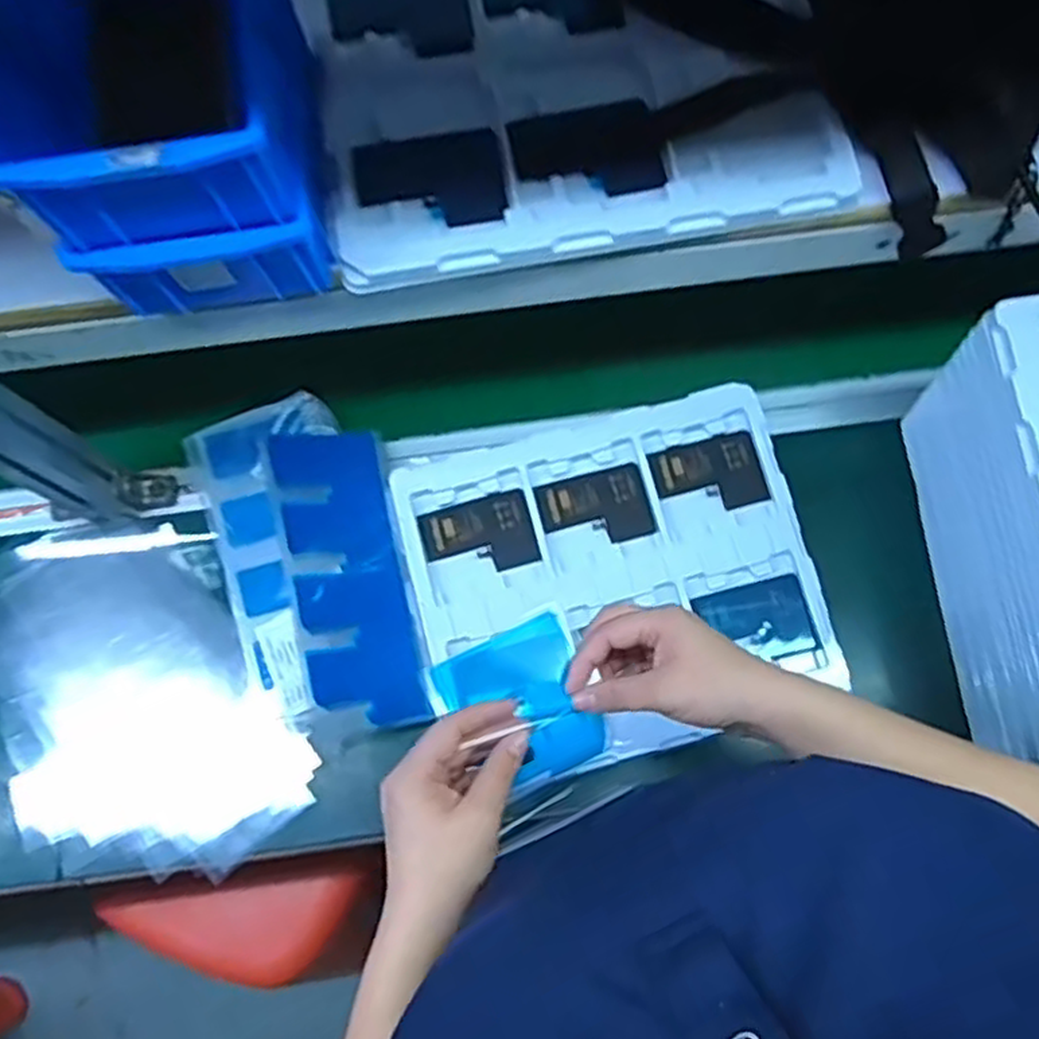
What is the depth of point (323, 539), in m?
0.650
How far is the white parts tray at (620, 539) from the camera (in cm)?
67.9
